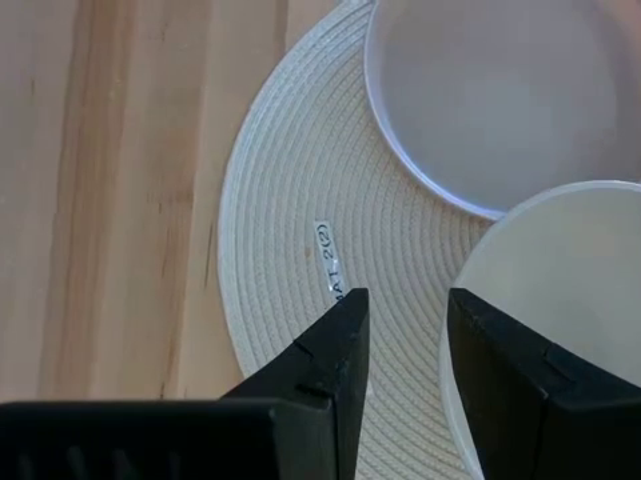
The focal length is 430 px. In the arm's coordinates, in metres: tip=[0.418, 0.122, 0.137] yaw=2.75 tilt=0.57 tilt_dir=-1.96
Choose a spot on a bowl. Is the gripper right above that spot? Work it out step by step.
Bowl: pixel (620, 307)
Spot straight below the gripper: (398, 324)
Gap right in the image ~ 0.126 m
Gap up in the image ~ 0.009 m
Image right, in the arm's axes = (cos(yaw), sin(yaw)) = (cos(2.75), sin(2.75)) = (-0.924, 0.382)
Image up, in the arm's axes = (-sin(yaw), cos(yaw)) = (-0.382, -0.924)
Move = gap right * image right + gap up * image up = 0.126 * (-0.924, 0.382) + 0.009 * (-0.382, -0.924) = (-0.120, 0.040) m
Goal = tip + move = (0.418, 0.122) + (-0.120, 0.040) = (0.298, 0.162) m
Length of the move = sqrt((-0.120)**2 + 0.040**2) = 0.126 m
Lined up (within 0.02 m)? 0.126 >= 0.02, so no
